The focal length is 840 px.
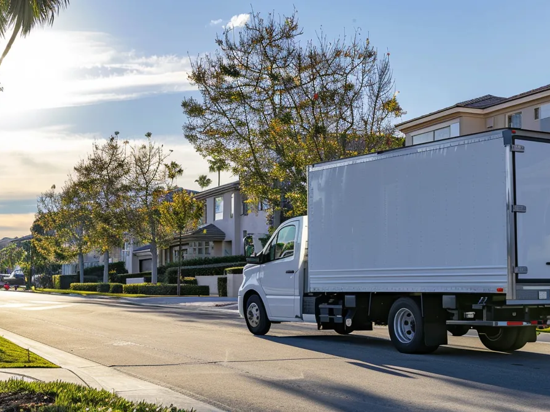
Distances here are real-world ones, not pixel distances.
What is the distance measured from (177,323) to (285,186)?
1261 centimetres

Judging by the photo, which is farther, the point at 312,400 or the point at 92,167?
the point at 92,167

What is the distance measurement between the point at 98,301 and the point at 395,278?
2645cm

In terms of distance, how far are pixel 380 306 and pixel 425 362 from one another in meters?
2.38

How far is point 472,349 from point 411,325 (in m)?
1.60

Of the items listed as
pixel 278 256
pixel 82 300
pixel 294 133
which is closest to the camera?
pixel 278 256

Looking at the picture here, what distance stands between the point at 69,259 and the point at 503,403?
59601 millimetres

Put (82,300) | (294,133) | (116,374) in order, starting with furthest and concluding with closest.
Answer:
1. (82,300)
2. (294,133)
3. (116,374)

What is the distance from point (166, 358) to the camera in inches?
523

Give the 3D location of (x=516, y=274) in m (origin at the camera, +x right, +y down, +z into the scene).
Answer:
(3.42, 0.98, 11.78)

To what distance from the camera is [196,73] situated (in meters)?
32.3

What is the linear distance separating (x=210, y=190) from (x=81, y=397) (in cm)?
5394

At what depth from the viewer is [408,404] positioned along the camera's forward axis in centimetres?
873

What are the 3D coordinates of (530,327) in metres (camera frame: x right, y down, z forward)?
(4.18, 1.99, 13.60)

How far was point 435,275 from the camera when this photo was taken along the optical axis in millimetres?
12963

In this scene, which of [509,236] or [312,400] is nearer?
[312,400]

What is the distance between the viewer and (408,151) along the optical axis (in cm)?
1375

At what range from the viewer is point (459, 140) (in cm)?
1266

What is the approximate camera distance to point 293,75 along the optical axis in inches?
1196

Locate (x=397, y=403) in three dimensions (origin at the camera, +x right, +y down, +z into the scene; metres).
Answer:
(1.29, 2.08, 8.79)

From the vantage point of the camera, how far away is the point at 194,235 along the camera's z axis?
57182 mm

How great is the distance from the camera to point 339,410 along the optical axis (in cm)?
847

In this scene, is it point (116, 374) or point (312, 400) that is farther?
point (116, 374)
